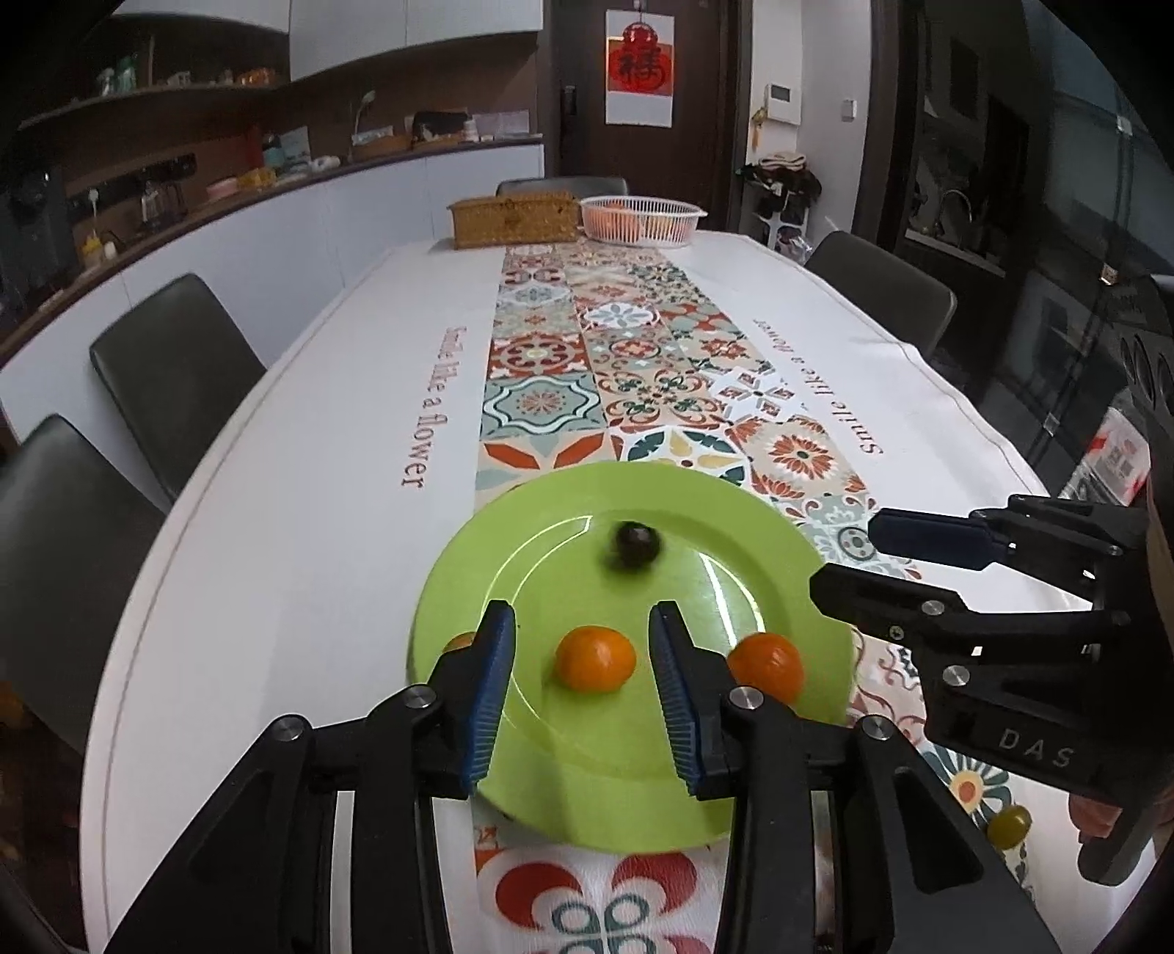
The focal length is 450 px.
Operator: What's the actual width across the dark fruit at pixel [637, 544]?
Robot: 2.5 centimetres
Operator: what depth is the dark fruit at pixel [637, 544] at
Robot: 23.6 centimetres
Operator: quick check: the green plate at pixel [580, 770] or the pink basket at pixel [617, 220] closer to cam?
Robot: the green plate
